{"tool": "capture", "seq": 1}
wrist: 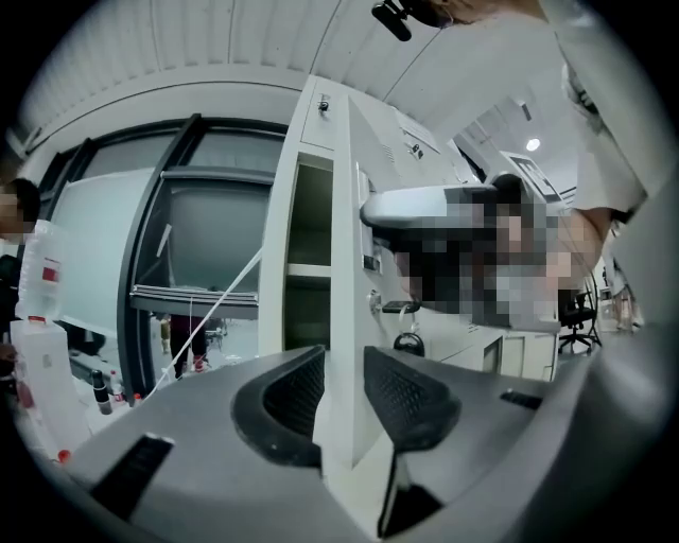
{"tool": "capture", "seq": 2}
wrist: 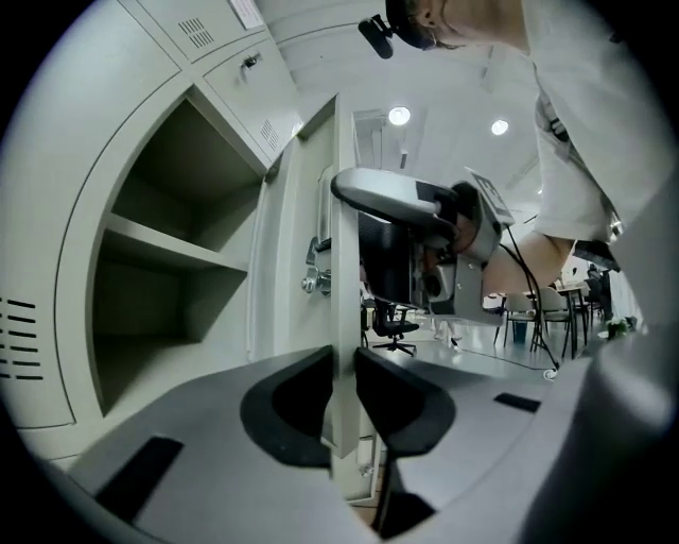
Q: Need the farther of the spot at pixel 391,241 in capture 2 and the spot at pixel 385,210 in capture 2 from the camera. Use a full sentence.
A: Depth comparison of the spot at pixel 391,241 in capture 2 and the spot at pixel 385,210 in capture 2: the farther is the spot at pixel 391,241 in capture 2.
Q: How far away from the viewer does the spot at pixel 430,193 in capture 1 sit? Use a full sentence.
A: The spot at pixel 430,193 in capture 1 appears at a camera distance of 9.3 centimeters.
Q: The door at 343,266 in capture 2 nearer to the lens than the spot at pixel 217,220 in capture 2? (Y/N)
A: Y.
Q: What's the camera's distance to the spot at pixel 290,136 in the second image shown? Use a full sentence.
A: The spot at pixel 290,136 in the second image shown appears at a camera distance of 39.8 centimeters.
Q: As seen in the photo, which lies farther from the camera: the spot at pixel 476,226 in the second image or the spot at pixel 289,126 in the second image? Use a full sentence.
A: When the spot at pixel 476,226 in the second image and the spot at pixel 289,126 in the second image are compared by camera distance, the farther is the spot at pixel 289,126 in the second image.
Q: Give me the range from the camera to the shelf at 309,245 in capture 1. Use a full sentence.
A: The distance between the camera and the shelf at 309,245 in capture 1 comes out to 64.2 centimeters.
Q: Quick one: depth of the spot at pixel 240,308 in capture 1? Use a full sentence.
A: The picture puts the spot at pixel 240,308 in capture 1 at a depth of 72.5 centimeters.
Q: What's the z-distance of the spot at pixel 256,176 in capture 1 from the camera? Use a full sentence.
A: Along the camera's viewing axis, the spot at pixel 256,176 in capture 1 is 91.5 centimeters out.
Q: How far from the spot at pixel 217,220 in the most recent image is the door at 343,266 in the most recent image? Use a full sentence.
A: As the crow flies, the door at 343,266 in the most recent image to the spot at pixel 217,220 in the most recent image is 47.5 centimeters.
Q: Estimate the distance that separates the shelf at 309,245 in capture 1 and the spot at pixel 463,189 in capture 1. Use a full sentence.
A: The actual distance between the shelf at 309,245 in capture 1 and the spot at pixel 463,189 in capture 1 is close to 59.9 centimeters.
